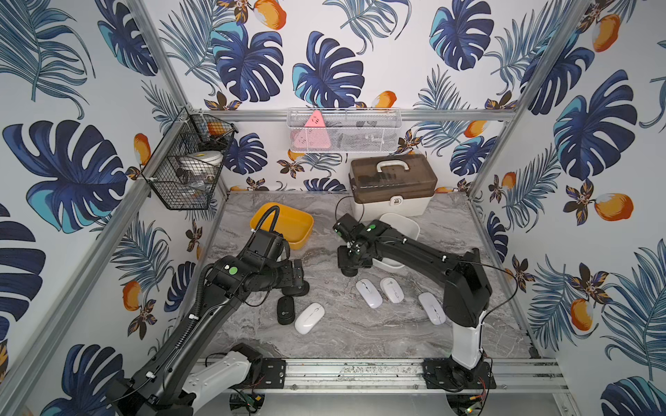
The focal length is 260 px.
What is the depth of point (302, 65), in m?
0.833
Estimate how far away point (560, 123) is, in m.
0.781
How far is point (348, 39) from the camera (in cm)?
77.5
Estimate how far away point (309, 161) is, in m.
1.143
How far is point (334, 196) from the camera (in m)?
1.229
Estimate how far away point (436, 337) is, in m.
0.833
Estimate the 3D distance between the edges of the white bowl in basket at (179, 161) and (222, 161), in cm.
12.3
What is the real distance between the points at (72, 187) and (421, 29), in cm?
96.9
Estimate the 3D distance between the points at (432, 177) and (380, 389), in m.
0.751
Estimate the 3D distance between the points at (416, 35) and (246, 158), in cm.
77.4
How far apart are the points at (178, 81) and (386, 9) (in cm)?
69.2
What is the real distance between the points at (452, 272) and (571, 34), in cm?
81.6
